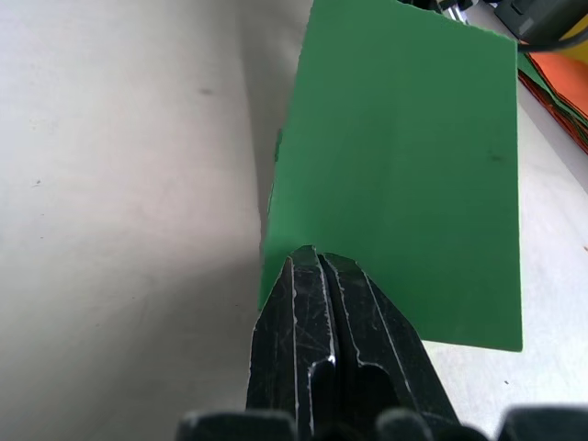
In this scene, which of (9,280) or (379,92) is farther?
(379,92)

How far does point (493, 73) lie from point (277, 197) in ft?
0.294

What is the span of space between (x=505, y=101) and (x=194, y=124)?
10.7 centimetres

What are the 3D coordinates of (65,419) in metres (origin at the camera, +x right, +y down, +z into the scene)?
(-0.042, 0.037, 0.066)

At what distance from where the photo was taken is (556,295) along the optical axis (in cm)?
16.0

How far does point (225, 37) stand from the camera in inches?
5.63

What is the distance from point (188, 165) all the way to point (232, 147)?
0.050ft

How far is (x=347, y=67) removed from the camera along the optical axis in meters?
0.119

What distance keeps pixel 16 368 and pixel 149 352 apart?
23 millimetres

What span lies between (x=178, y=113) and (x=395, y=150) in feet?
0.231

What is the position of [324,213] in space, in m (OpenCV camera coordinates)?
(0.009, -0.001, 0.108)

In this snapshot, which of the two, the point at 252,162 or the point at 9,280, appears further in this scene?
the point at 252,162

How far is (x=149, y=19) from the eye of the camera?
12.9 cm

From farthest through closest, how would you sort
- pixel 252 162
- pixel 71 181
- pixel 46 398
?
1. pixel 252 162
2. pixel 71 181
3. pixel 46 398

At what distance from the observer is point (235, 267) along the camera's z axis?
95 mm

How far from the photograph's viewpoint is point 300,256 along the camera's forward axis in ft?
0.307

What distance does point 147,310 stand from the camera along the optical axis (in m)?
0.081

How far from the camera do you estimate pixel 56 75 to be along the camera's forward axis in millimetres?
101

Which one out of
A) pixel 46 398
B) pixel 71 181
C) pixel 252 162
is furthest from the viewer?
pixel 252 162

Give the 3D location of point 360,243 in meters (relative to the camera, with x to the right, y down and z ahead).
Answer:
(0.020, 0.008, 0.107)

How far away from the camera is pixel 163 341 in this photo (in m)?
0.079

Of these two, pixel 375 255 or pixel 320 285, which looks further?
pixel 375 255

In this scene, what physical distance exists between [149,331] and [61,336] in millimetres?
17
